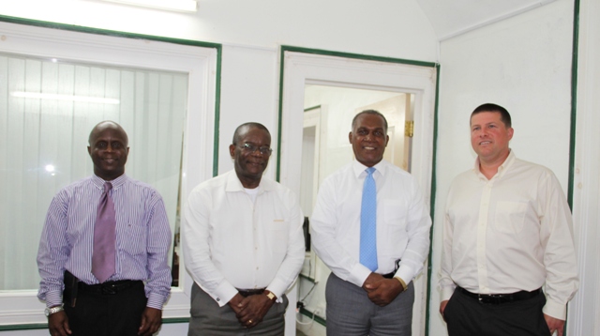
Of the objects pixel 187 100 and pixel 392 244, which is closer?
pixel 392 244

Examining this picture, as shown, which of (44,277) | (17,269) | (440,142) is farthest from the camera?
(440,142)

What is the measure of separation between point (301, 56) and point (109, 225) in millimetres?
1599

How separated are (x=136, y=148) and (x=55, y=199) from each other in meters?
0.70

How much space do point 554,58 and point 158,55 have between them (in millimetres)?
2217

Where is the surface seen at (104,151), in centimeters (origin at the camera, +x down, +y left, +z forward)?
(-8, 91, 228)

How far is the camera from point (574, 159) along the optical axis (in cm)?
251

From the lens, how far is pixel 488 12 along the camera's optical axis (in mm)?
3014

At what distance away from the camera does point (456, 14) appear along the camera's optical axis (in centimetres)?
321

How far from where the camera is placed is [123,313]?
2.21 metres

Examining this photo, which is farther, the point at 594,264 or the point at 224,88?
the point at 224,88

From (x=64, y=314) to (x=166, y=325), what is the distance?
81 cm

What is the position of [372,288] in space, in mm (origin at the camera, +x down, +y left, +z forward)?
(571, -344, 2320)

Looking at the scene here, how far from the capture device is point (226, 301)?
2.22 m

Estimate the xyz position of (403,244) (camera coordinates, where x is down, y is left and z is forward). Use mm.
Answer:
(390, -529, 2500)

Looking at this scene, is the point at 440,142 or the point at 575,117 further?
the point at 440,142

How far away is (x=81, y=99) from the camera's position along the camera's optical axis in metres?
2.80

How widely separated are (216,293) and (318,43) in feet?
5.77

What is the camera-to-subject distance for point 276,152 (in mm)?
3076

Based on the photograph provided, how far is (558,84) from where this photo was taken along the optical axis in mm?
2613

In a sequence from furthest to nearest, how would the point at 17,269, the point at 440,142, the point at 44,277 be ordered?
1. the point at 440,142
2. the point at 17,269
3. the point at 44,277

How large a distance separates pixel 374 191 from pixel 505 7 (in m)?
1.42

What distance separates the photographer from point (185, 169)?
2.96 meters
